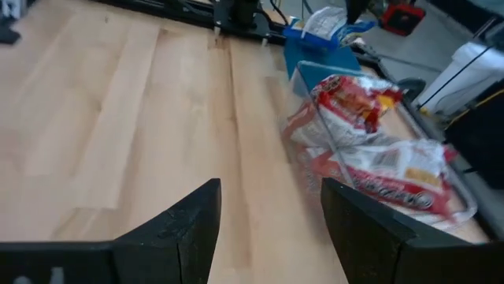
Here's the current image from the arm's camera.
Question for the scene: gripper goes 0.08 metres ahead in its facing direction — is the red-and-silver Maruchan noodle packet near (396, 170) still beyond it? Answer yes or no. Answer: yes
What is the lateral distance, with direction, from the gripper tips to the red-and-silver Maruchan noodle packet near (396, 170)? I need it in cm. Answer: 14.6 centimetres right, more or less.
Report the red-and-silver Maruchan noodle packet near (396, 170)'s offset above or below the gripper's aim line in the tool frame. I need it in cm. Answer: It's 6.7 centimetres down.
